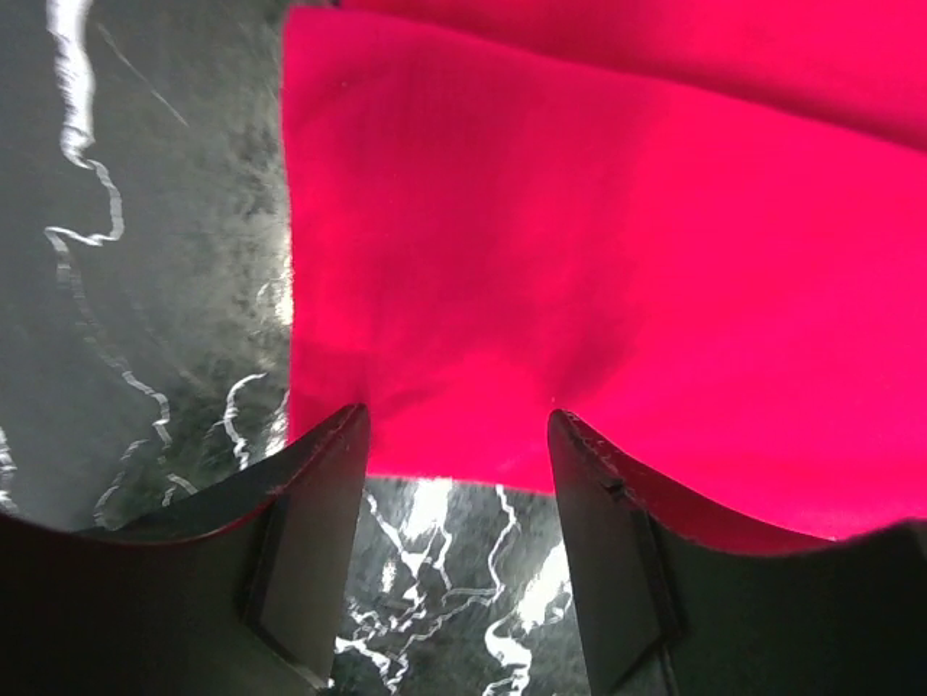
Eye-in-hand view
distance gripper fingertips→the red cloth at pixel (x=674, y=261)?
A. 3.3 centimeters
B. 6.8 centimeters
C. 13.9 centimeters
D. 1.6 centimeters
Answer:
B. 6.8 centimeters
